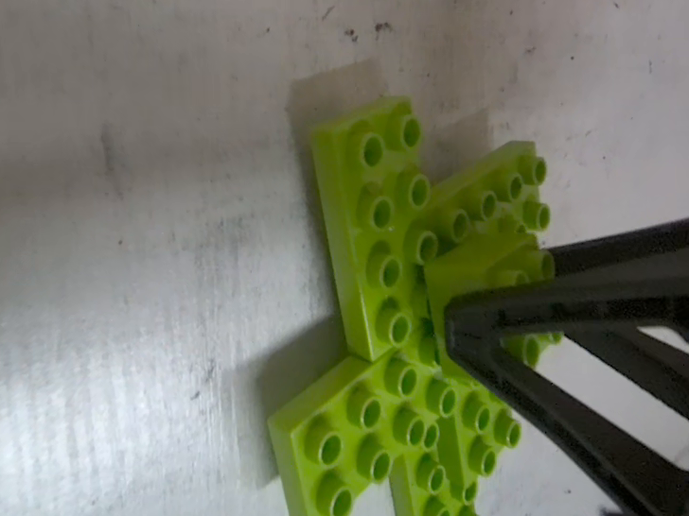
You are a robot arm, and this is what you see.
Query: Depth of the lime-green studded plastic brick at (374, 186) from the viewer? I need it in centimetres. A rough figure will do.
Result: ~17 cm.
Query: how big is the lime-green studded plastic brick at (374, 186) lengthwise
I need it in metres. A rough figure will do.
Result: ~0.06 m.
